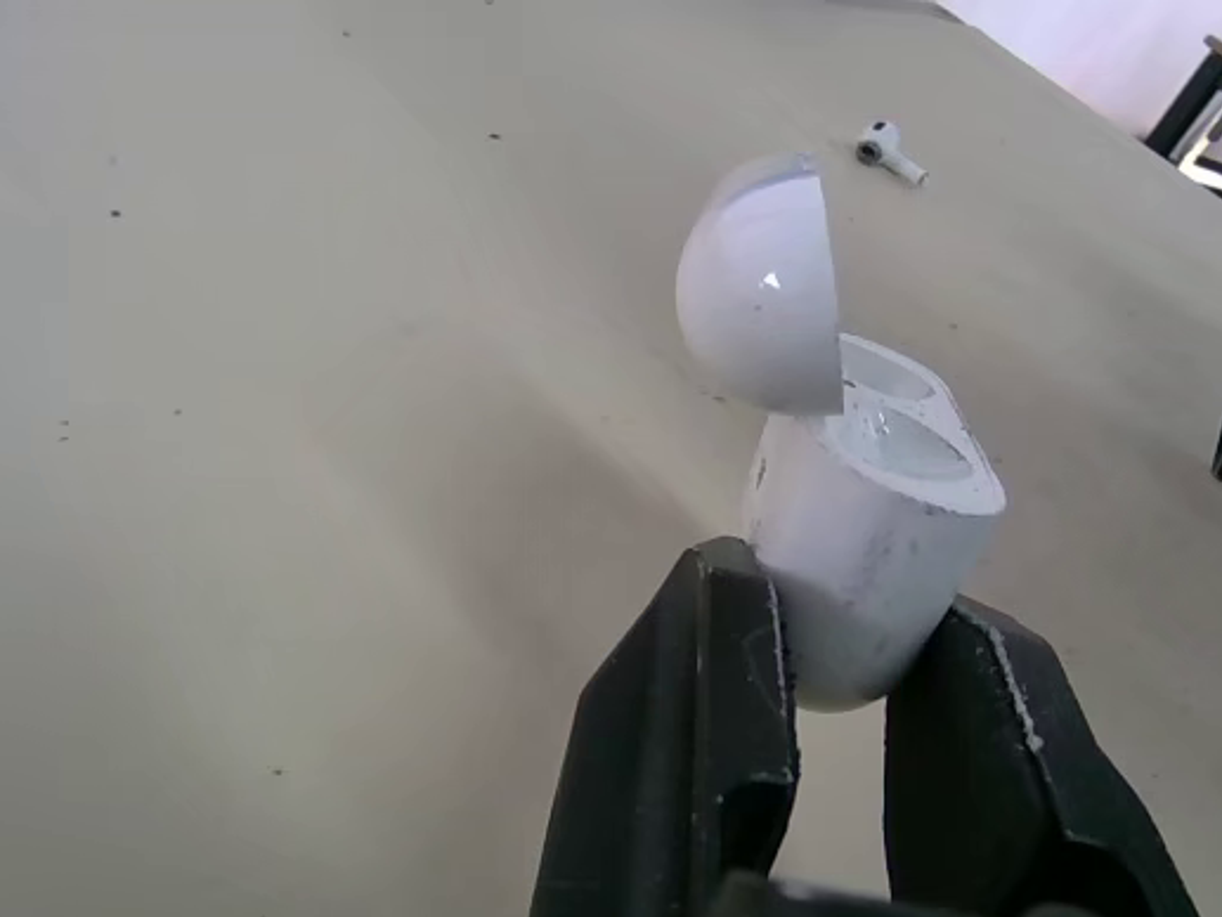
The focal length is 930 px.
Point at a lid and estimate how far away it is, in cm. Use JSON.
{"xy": [757, 296], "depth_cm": 7.0}
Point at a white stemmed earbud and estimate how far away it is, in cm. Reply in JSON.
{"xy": [878, 147], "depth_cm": 33.1}
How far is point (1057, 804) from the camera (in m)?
0.064
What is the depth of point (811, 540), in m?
0.077
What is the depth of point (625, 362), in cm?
18.8
